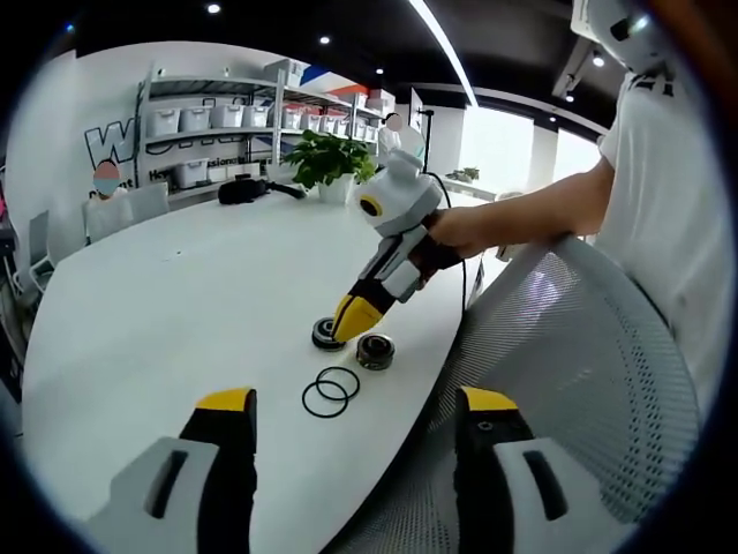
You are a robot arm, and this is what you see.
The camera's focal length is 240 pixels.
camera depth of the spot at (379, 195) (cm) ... 22
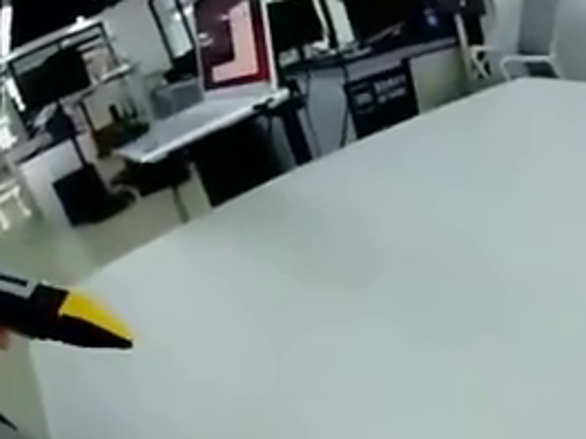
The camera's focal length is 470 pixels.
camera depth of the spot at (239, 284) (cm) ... 45
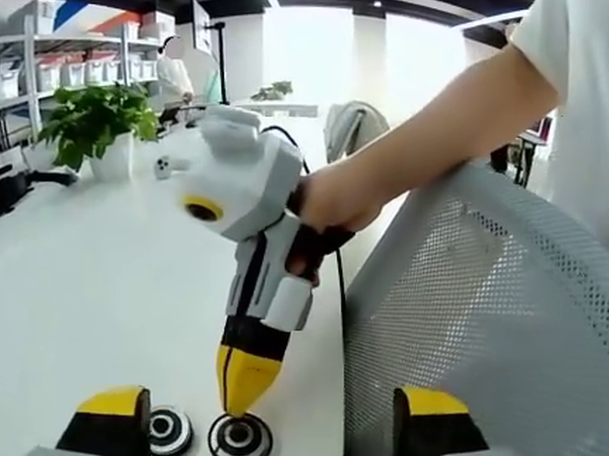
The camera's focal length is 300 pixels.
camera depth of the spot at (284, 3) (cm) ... 438
